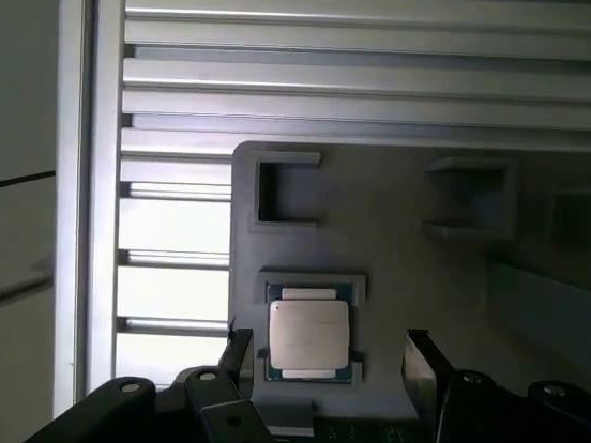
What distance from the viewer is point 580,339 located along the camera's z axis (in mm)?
153

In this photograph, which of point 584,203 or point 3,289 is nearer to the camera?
point 584,203

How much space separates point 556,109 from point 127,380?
25.4 cm

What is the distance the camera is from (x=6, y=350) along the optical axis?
43.25 inches

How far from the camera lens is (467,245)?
0.776 ft

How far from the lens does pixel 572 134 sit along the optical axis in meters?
0.239

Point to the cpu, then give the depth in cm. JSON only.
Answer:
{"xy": [307, 339], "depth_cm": 22.5}

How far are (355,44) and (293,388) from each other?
199mm

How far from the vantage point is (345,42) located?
0.238 m

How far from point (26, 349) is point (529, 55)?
50.08 inches

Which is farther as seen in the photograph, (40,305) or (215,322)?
(40,305)

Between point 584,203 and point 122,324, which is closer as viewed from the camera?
point 584,203

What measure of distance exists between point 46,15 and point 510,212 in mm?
1238

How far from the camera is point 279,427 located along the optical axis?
22.1cm

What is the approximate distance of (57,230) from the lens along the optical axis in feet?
0.804

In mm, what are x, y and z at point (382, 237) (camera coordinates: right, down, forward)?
(49, 9, 237)

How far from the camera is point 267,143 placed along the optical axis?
23.8cm

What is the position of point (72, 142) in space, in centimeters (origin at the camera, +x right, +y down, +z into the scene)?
(-12.9, -4.5, 24.2)
